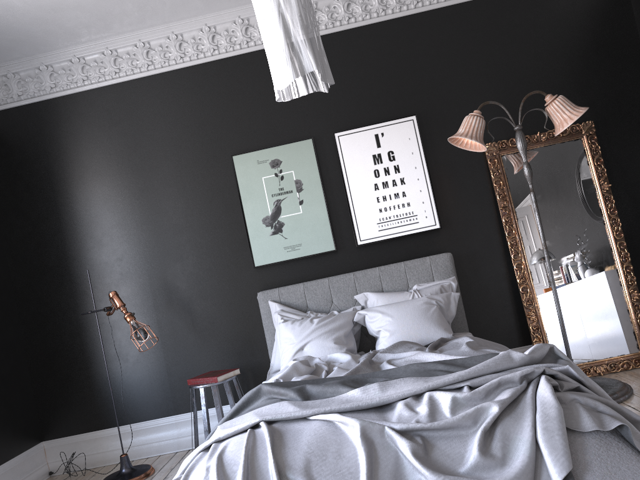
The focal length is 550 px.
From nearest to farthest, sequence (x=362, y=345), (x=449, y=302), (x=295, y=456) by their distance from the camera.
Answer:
(x=295, y=456) < (x=449, y=302) < (x=362, y=345)

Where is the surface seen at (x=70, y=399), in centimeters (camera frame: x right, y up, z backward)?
(-236, -140, -525)

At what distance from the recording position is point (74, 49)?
522 cm

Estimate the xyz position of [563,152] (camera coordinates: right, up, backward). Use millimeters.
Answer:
(2188, 889, -4980)

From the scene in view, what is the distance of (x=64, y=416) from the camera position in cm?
525

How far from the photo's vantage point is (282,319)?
4716 millimetres

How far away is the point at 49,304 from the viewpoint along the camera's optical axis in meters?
5.28

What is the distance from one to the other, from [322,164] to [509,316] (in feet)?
7.21

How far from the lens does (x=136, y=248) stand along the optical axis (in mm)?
5243

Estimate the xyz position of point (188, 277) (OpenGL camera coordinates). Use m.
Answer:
(-1.24, -0.25, -5.21)

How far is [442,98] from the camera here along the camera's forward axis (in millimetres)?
5101

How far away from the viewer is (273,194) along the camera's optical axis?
513 centimetres

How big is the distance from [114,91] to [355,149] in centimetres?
238

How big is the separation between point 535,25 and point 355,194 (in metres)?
2.25

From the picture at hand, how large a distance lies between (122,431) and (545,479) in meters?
4.14

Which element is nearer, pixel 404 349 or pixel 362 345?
pixel 404 349

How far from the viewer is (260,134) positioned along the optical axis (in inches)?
205

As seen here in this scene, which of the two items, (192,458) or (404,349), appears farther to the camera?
(404,349)

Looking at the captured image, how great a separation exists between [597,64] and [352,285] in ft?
9.81

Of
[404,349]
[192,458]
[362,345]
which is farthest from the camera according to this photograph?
[362,345]

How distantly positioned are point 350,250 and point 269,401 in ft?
7.67

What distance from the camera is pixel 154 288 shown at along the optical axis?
5.22 m

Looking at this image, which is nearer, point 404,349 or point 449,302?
point 404,349
